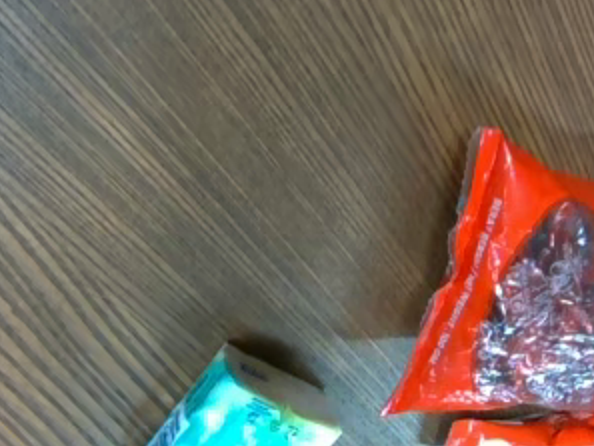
<question>The spot at pixel (441, 413) is how far from the camera?</question>
<answer>27.6 cm.</answer>
<question>distance camera the spot at pixel (329, 101)</question>
<answer>21.3 cm.</answer>
<question>How far apart, point to point, are the spot at pixel (179, 233) and the spot at pixel (407, 345)?</question>
<answer>10.2 cm.</answer>
<question>At what distance from the camera does the spot at pixel (475, 385) appear?</question>
<answer>22.5 cm.</answer>
<question>Please give distance of the spot at pixel (329, 101) from the spot at pixel (235, 325).</question>
<answer>8.8 cm.</answer>
